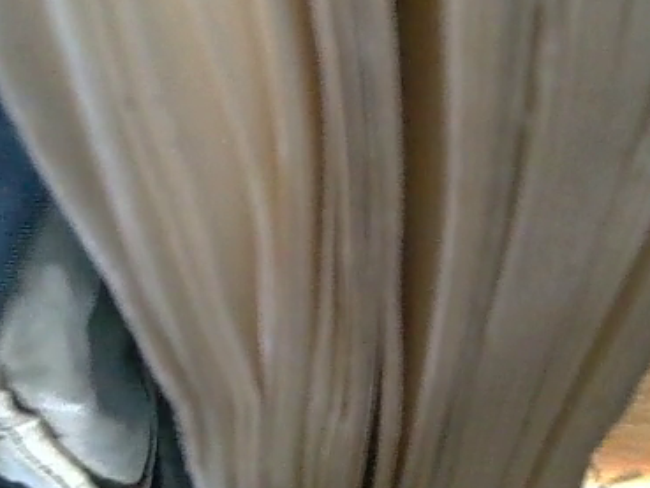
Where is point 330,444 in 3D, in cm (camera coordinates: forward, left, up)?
(6.3, 0.0, -1.9)

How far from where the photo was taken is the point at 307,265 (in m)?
0.062

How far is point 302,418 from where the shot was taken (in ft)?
0.208

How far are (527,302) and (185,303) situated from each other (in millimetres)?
31

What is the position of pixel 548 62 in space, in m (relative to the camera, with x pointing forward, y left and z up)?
(0.056, -0.018, 0.014)

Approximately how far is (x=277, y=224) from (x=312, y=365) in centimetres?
1.3

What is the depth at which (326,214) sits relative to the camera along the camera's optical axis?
0.061 metres

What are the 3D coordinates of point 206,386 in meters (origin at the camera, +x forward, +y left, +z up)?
(0.064, 0.011, -0.013)

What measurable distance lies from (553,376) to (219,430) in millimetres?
31

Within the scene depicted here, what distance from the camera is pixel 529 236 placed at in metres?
0.058

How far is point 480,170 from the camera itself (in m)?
0.057

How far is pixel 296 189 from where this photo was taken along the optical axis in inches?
2.44

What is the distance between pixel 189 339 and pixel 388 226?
2.1cm

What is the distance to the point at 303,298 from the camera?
0.062m

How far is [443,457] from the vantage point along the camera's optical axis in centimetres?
6.1

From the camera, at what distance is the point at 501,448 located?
0.199 feet

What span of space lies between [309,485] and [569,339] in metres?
0.027

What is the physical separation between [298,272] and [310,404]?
0.49 inches
